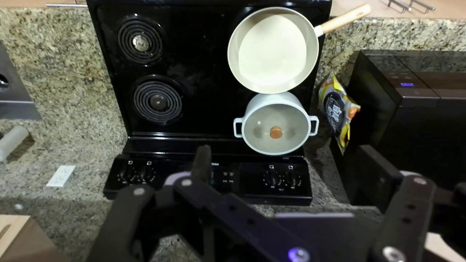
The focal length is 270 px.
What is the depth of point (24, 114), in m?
1.167
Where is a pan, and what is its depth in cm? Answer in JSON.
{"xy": [272, 51], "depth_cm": 88.9}
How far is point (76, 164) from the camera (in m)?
1.141
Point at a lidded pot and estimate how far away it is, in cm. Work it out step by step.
Location: (259, 112)
Edge pixels: (248, 103), (301, 145)
Apparent span = √((301 − 248)² + (145 − 103)²) = 68 px
Physical span ≈ 25.6 cm
Distance from the camera = focal length × physical span ÷ apparent span = 270 × 25.6 ÷ 68 = 101.6 cm
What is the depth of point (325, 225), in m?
0.094
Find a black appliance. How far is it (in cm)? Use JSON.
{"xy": [418, 127], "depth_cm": 74.4}
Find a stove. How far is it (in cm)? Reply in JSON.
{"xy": [196, 47], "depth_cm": 90.0}
